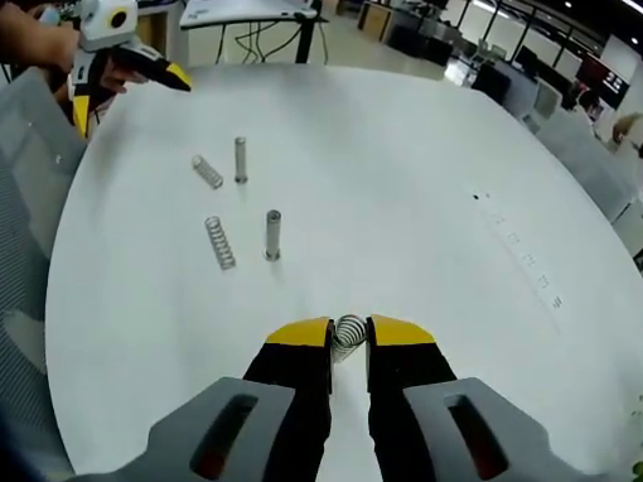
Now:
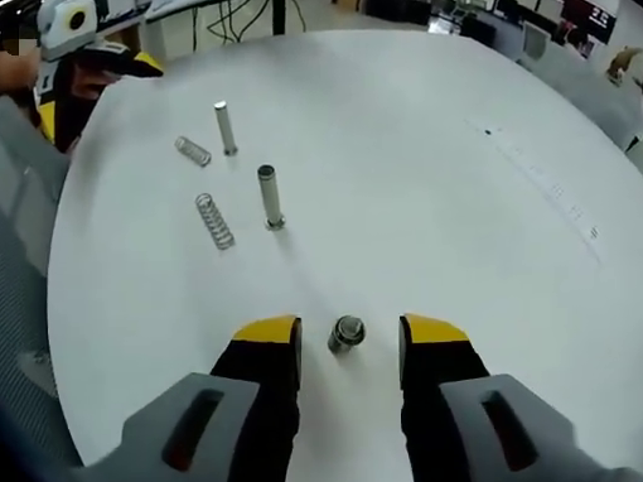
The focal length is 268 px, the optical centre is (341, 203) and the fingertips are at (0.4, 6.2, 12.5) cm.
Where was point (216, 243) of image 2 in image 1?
[220, 262]
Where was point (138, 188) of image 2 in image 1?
[151, 194]
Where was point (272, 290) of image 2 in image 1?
[263, 312]
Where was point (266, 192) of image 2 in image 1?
[270, 231]
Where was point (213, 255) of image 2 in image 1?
[215, 273]
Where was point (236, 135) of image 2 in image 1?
[248, 164]
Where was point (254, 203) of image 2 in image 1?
[255, 233]
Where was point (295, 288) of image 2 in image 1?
[284, 313]
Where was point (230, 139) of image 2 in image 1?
[242, 169]
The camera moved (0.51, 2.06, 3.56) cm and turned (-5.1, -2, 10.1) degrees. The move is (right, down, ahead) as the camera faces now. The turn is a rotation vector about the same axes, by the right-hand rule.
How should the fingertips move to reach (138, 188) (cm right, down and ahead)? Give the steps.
Same point in image 1: (151, 194)
Lens distortion: too large to triangulate
Depth by eye: about 21.8 cm
Right of the camera: about -21.1 cm
Down from the camera: about -1.5 cm
Offset = (right, down, depth) - fingertips = (-21.1, -1.5, 21.8) - (0.4, 6.2, 12.5) = (-21.5, -7.7, 9.3) cm
Is that point where the fingertips would close? no
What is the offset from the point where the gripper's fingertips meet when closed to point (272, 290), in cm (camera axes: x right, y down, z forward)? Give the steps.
Same point in image 1: (263, 312)
Lens distortion: too large to triangulate
Depth by eye: about 17.6 cm
Right of the camera: about -4.8 cm
Down from the camera: about 6.1 cm
Offset = (right, down, depth) - fingertips = (-4.8, 6.1, 17.6) - (0.4, 6.2, 12.5) = (-5.2, -0.1, 5.1) cm
Is that point where the fingertips would close? no
